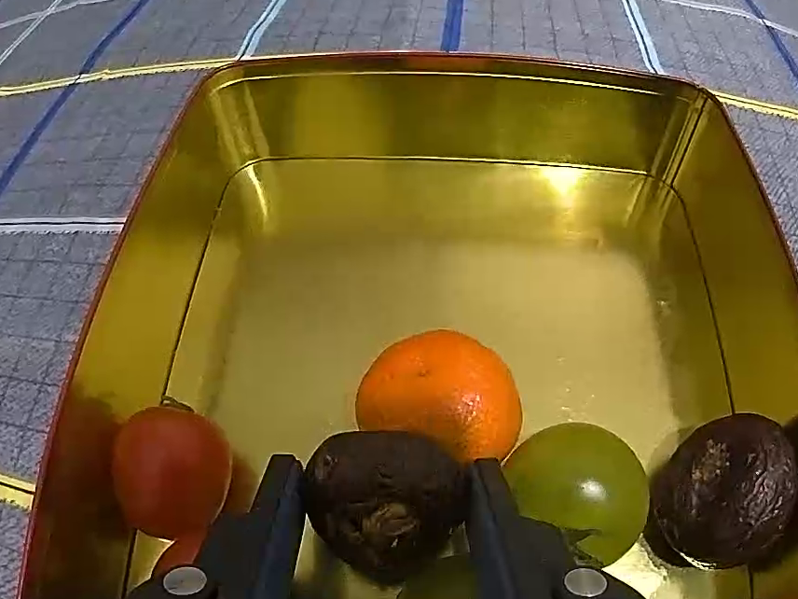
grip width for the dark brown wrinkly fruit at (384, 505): 33 mm
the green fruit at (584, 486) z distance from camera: 116 mm
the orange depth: 129 mm
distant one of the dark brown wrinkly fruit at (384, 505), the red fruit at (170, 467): The red fruit
